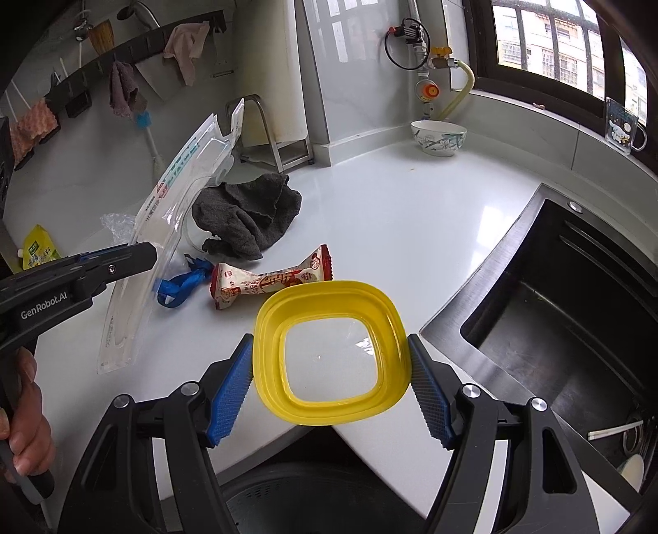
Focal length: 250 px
the grey cloth at (246, 213) vs the point at (305, 231) closest: The grey cloth at (246, 213)
measured depth of the yellow lid at (329, 353): 0.188 metres
closer to camera (the patterned bowl at (439, 137) vs the point at (316, 337)): The point at (316, 337)
camera-to-point at (506, 238) distance: 0.247 metres
camera depth of the point at (430, 210): 0.301 metres
the yellow lid at (329, 353)–the patterned bowl at (439, 137) distance: 0.427 metres
more remote of the point at (535, 293) and the point at (386, 366): The point at (535, 293)
